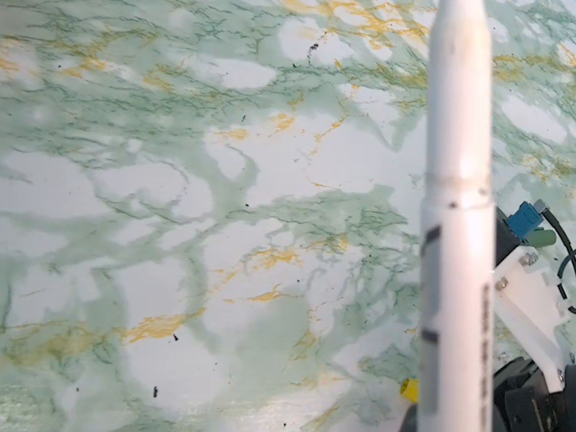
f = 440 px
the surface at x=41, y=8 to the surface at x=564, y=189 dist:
16.3 inches
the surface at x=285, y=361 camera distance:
11.2 inches
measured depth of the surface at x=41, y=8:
12.7 inches
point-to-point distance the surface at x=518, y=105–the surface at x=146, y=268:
13.4 inches
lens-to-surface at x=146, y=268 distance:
11.3 inches
